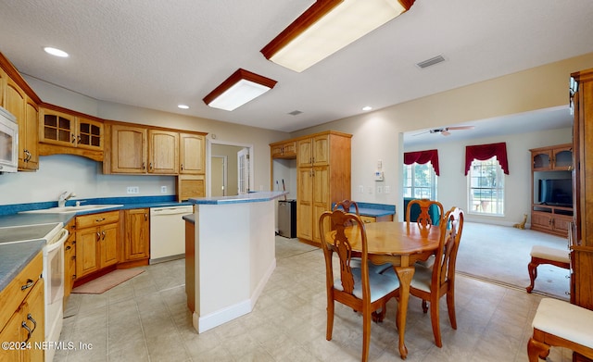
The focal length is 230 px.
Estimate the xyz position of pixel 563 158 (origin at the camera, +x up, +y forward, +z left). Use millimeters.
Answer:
(526, 5430, -6325)

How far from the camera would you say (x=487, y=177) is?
274 inches

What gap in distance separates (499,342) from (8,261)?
317cm

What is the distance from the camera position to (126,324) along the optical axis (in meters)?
2.04

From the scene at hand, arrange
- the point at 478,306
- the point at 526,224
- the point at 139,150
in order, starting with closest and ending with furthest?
1. the point at 478,306
2. the point at 139,150
3. the point at 526,224

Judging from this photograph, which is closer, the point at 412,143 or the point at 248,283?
the point at 248,283

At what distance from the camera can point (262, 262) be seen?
109 inches

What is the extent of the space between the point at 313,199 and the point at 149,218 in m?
2.79

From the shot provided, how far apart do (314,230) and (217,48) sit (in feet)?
11.1

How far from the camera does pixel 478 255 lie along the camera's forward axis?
3.95m

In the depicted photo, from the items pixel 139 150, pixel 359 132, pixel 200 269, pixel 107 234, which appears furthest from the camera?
pixel 359 132

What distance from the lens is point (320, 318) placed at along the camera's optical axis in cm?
212

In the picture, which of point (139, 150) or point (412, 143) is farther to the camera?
point (412, 143)

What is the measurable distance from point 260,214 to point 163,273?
1801 mm

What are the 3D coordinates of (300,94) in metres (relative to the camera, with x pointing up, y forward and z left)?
(1.28, 3.41, -0.06)

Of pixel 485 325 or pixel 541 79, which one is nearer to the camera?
pixel 485 325

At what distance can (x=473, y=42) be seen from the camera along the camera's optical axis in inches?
82.8

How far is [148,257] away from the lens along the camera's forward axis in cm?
351

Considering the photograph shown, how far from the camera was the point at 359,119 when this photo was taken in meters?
4.40

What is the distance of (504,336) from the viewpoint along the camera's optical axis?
1878 mm

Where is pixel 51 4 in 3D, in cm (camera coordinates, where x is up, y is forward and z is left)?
(125, 162, 173)

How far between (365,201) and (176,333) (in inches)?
135

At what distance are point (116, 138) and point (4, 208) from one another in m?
1.43
